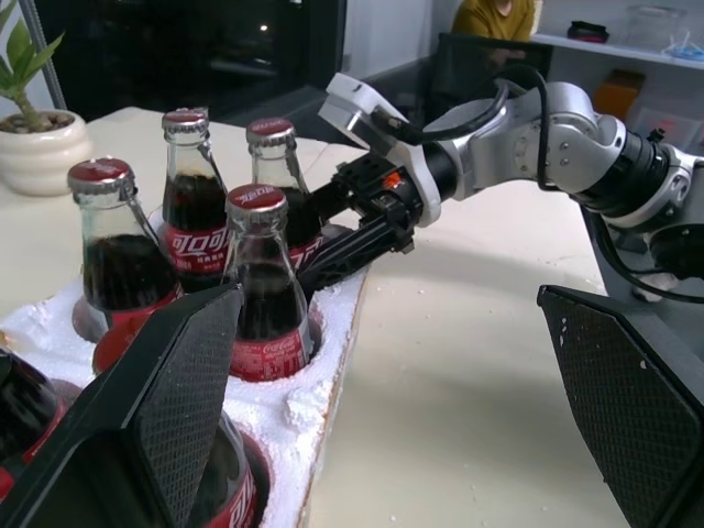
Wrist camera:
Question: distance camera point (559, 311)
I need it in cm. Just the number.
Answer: 9.3

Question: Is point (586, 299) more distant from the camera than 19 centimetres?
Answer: No.

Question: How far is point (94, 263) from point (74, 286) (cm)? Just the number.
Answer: 5.2

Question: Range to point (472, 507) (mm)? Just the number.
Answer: 267

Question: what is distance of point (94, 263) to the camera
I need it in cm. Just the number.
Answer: 22.0

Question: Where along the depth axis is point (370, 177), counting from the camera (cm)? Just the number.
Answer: 29.4

